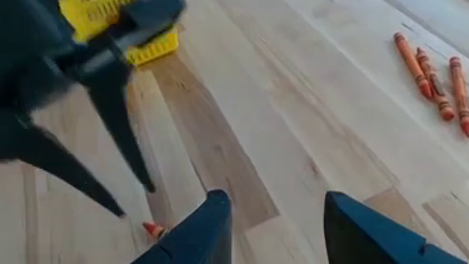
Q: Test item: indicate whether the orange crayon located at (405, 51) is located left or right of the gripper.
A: Easy: right.
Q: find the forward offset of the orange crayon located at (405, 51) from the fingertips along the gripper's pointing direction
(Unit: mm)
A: About 290 mm.
